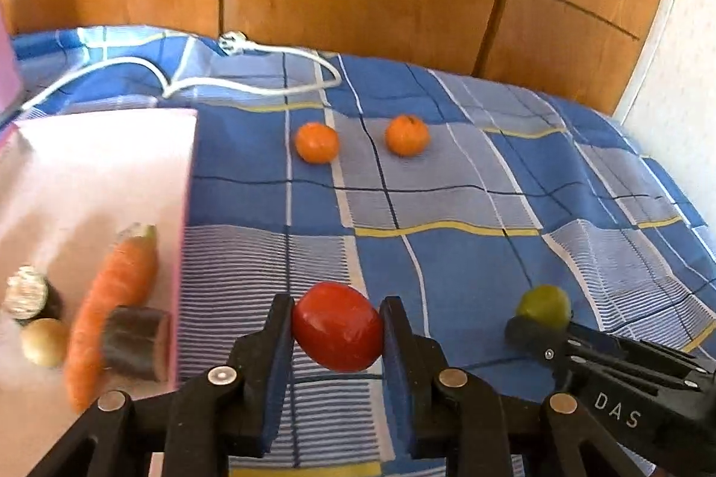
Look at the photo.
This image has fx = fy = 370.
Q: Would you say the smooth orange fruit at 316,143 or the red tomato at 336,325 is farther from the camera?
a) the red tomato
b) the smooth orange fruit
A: b) the smooth orange fruit
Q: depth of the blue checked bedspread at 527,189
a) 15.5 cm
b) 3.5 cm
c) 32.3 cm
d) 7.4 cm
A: c) 32.3 cm
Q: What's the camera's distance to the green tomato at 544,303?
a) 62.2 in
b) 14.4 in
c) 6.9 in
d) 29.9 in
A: c) 6.9 in
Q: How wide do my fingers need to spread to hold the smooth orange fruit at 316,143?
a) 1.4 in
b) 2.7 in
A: a) 1.4 in
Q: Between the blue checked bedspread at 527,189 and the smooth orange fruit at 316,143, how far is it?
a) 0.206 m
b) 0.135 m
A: a) 0.206 m
